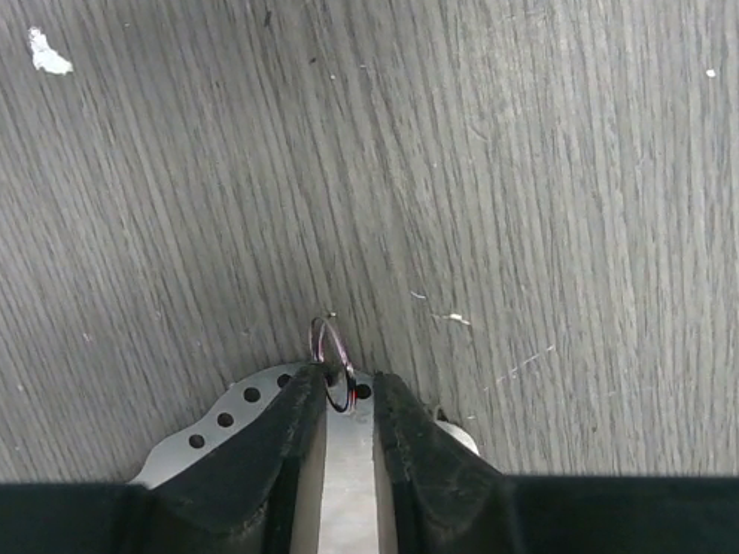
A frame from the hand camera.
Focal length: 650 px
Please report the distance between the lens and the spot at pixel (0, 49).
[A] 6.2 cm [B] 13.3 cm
B
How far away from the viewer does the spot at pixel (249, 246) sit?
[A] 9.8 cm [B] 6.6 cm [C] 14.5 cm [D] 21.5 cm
C
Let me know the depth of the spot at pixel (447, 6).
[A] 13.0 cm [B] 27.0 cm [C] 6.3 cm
A
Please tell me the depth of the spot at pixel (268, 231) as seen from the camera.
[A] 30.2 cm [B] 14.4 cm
B
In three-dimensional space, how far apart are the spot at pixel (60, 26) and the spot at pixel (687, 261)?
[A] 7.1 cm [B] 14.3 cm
B
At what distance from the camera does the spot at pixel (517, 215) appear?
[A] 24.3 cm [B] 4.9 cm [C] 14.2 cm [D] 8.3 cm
C
